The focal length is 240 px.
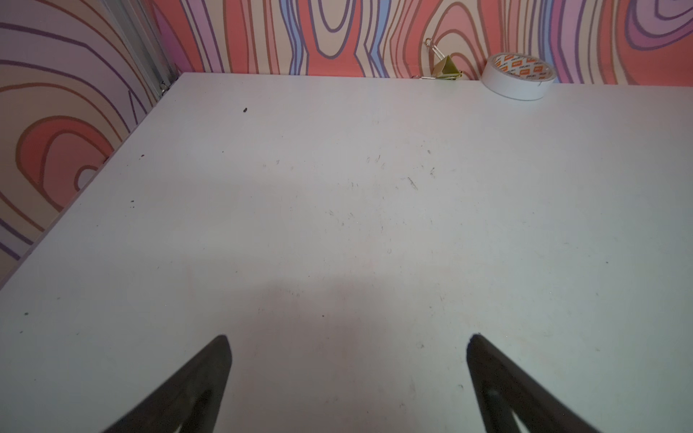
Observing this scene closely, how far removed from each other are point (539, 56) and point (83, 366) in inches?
23.95

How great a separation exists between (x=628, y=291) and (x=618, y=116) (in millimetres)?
273

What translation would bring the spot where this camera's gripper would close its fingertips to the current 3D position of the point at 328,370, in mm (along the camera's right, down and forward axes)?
(-12, 38, 49)

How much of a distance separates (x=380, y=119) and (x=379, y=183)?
0.105 meters

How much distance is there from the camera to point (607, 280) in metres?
0.182

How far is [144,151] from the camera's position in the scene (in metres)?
0.255

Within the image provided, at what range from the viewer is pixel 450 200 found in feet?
0.743

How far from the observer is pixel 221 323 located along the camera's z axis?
0.158 m

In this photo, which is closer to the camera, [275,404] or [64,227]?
[275,404]

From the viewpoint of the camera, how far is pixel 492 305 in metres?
0.170

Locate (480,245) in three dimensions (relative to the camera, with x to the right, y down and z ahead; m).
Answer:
(0.109, 0.025, 0.198)

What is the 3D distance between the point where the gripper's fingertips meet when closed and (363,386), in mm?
64

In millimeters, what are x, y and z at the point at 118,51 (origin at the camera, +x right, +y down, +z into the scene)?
(-308, -203, 324)

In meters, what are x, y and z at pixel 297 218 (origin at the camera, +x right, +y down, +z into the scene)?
(-0.043, 0.005, 0.209)

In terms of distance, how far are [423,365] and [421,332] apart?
18 millimetres

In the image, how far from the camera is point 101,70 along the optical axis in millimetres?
303

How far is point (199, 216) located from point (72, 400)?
122 mm

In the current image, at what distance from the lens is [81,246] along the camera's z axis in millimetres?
188

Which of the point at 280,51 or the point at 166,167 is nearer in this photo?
the point at 166,167

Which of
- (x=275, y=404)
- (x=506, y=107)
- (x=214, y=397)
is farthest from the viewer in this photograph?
(x=506, y=107)

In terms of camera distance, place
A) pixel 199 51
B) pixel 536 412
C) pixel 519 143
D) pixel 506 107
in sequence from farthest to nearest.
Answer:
pixel 199 51 > pixel 506 107 > pixel 519 143 > pixel 536 412

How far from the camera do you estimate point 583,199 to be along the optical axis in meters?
0.231

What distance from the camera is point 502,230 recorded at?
0.682 feet

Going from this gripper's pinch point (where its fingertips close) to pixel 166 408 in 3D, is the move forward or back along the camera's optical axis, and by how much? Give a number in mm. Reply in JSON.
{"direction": "back", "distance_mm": 32}

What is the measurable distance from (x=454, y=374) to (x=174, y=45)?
20.39 inches

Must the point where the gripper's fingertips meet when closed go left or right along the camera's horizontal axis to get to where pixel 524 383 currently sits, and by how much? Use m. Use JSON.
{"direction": "right", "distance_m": 0.050}

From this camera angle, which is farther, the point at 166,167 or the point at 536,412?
the point at 166,167
